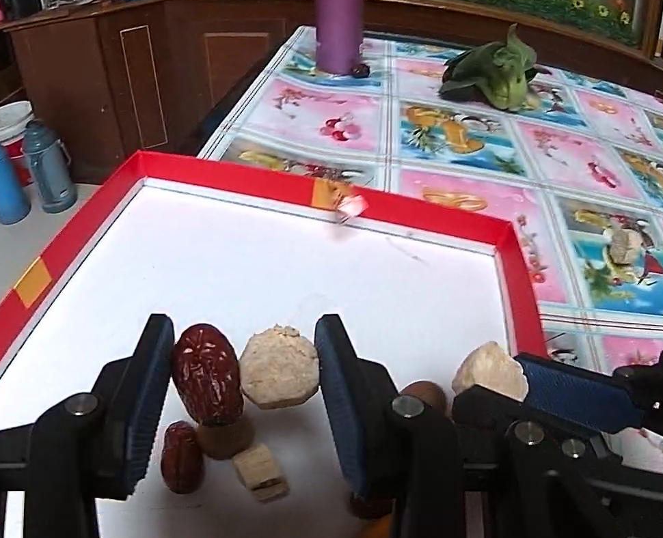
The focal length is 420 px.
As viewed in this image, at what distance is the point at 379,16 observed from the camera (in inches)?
43.92

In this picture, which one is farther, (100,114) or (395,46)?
(100,114)

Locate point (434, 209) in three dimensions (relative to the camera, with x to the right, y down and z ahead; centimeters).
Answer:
(6.6, -3.6, 25.9)

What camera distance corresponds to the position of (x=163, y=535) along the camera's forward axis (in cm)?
12.9

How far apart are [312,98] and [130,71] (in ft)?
3.64

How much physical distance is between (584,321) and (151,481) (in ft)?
0.85

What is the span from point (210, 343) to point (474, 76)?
1.451 feet

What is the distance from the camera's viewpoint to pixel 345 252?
0.25 metres

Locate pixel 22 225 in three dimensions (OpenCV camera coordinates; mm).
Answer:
(-1152, -140, 1269)

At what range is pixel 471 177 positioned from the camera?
339 mm

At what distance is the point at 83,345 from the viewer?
17.9 cm

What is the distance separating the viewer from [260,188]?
0.869 feet

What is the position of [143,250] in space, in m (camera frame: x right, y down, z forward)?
(-0.110, -0.009, 0.230)

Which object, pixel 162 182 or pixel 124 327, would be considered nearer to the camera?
pixel 124 327

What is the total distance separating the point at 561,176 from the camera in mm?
359

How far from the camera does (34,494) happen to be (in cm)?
4.7

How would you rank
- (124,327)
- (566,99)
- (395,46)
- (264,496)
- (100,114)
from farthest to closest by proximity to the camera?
(100,114) > (395,46) > (566,99) > (124,327) > (264,496)

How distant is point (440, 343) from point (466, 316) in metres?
0.03

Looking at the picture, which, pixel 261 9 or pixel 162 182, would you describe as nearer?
pixel 162 182

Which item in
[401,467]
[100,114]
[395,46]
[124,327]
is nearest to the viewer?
[401,467]

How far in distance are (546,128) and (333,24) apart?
0.934 ft

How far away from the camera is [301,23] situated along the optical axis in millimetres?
1146

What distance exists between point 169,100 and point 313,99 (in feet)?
3.82
